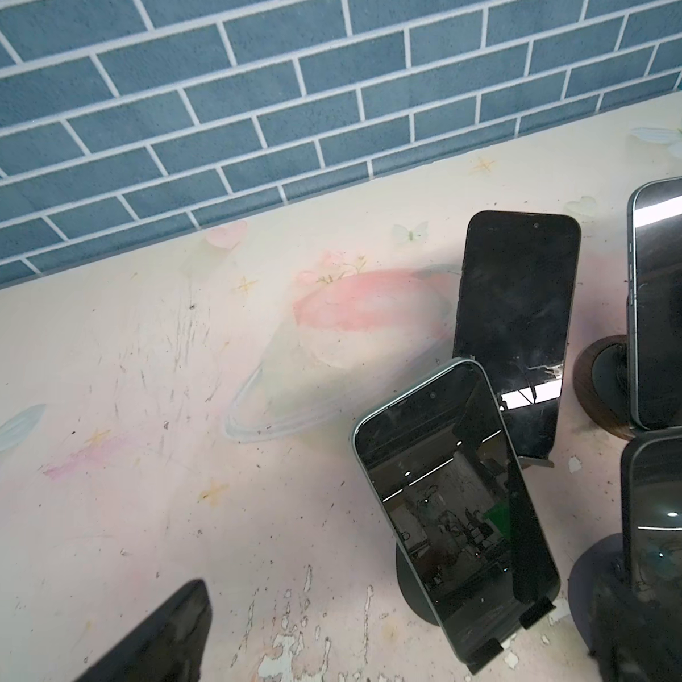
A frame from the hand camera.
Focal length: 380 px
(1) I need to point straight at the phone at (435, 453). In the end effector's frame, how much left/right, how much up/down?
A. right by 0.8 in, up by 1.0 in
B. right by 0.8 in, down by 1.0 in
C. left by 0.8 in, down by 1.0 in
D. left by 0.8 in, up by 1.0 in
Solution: B. right by 0.8 in, down by 1.0 in
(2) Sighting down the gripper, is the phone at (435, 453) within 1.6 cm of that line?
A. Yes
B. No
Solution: B. No
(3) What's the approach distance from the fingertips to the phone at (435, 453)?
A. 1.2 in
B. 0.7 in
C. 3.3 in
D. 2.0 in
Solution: C. 3.3 in
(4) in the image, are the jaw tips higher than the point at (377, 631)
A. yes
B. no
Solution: A. yes
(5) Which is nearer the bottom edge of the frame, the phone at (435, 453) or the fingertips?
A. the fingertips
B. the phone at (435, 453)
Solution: A. the fingertips
